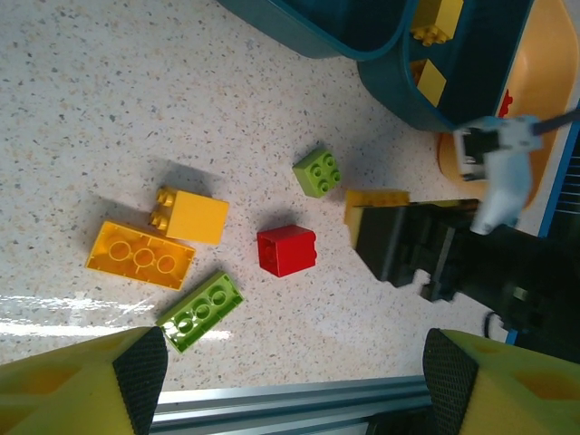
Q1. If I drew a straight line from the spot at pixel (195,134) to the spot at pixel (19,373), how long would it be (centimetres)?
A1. My estimate is 21.4 cm.

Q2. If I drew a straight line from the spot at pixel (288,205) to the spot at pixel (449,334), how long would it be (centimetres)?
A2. My estimate is 24.1 cm.

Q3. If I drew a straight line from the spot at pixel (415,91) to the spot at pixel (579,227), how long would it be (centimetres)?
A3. My estimate is 59.7 cm.

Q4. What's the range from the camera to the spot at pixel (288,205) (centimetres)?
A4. Around 31.7 cm.

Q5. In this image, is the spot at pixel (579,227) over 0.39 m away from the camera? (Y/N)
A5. Y

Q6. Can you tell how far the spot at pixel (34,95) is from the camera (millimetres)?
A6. Approximately 202 mm.

